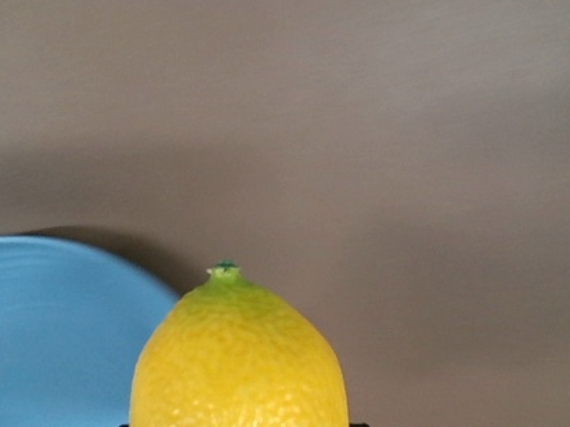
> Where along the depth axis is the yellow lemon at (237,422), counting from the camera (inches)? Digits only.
4.8
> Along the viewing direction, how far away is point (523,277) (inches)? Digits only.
11.0
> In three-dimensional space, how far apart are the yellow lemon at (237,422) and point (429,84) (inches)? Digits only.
7.6
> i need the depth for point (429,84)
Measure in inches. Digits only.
10.2
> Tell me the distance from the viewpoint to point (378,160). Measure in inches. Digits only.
10.4
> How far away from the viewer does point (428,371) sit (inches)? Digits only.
11.2
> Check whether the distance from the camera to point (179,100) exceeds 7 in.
Yep
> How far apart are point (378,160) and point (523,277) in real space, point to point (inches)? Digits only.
3.9
